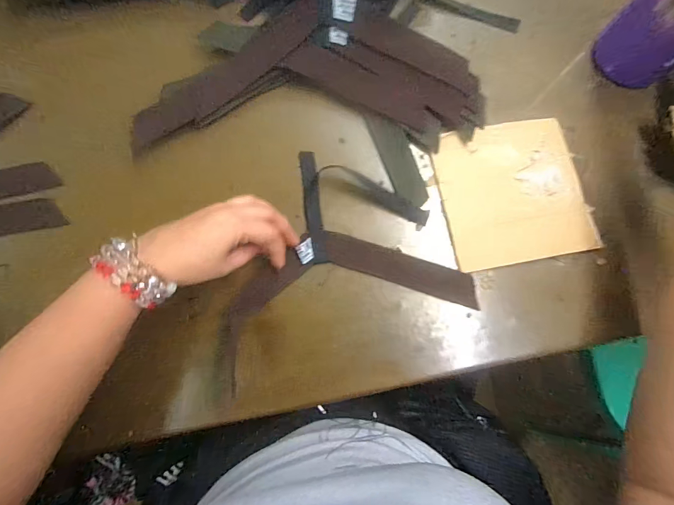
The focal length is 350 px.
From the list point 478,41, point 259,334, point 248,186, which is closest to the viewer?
point 259,334

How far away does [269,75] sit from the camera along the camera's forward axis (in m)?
0.40

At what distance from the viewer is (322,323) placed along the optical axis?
0.36 m

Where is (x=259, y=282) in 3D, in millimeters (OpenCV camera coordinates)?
(-79, 31, 361)

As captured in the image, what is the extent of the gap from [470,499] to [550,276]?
0.862 ft

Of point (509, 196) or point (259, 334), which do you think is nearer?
point (259, 334)

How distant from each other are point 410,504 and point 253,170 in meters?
0.33

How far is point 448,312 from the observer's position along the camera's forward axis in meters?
0.36

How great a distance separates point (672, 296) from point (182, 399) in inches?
18.02

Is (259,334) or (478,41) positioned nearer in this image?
(259,334)

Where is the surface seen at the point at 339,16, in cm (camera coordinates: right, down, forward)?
(0.2, -25.1, 37.3)

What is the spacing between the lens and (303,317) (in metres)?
0.36

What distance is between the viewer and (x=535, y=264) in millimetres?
382

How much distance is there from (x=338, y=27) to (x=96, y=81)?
27.7cm

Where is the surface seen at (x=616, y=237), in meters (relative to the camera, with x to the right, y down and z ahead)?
(0.306, -0.017, 0.384)

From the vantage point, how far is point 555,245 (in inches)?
15.09

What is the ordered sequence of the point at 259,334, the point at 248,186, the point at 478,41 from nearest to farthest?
1. the point at 259,334
2. the point at 248,186
3. the point at 478,41

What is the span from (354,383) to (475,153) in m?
0.28

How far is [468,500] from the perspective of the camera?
206 mm

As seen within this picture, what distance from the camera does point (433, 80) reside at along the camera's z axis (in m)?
0.38

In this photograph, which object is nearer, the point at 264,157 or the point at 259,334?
the point at 259,334

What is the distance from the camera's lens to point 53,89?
384mm

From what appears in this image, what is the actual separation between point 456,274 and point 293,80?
281 millimetres
